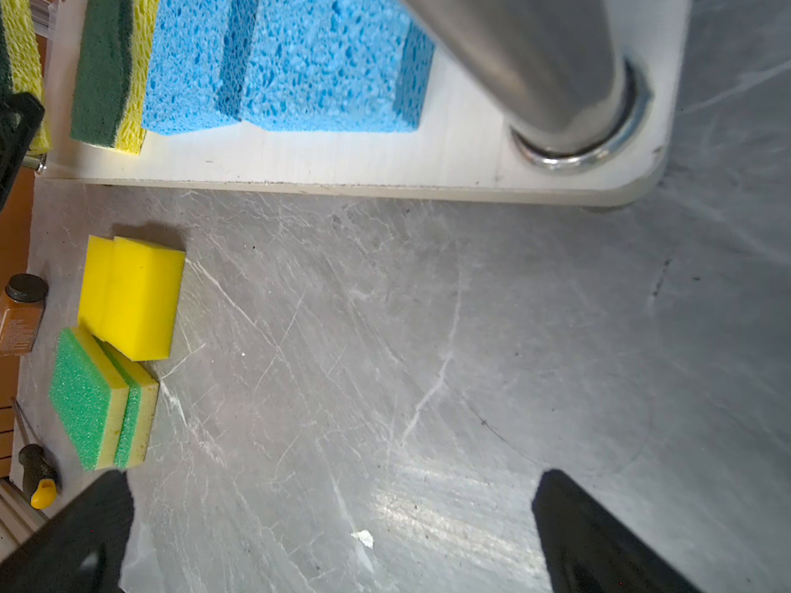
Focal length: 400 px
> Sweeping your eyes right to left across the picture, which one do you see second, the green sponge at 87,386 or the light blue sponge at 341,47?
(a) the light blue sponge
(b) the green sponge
b
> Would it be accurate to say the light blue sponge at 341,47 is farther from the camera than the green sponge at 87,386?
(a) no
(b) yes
a
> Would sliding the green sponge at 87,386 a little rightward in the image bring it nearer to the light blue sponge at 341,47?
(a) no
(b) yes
b
